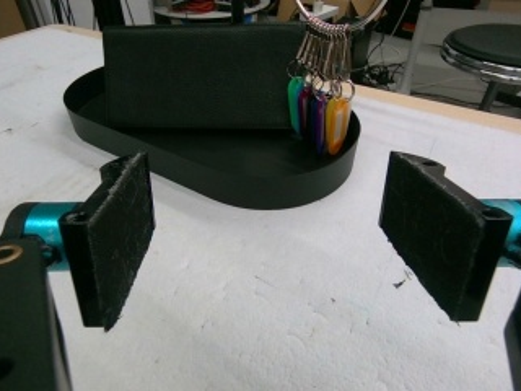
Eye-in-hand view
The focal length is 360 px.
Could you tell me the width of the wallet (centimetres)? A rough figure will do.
9 centimeters
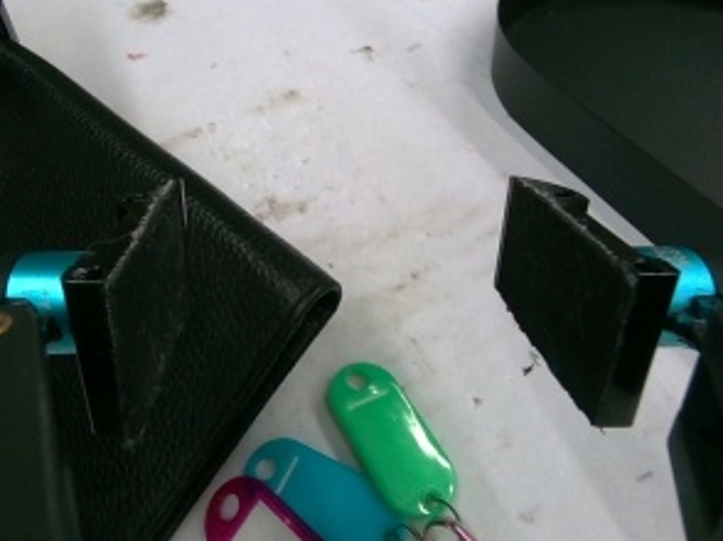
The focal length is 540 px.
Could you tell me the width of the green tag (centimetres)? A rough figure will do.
2 centimeters
